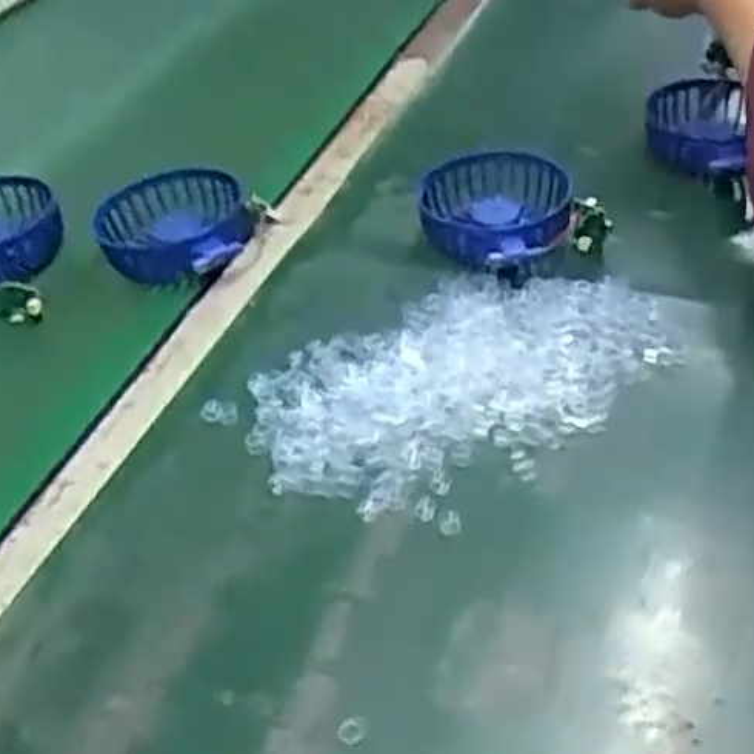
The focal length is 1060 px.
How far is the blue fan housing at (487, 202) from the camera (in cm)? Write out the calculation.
Edge pixels: (419, 209), (572, 209)
Real span ~ 9.0 cm
Apparent span = 572 - 419 = 153 px
Distance = focal length * real span / apparent span = 1060 * 9.0 / 153 = 62.4 cm
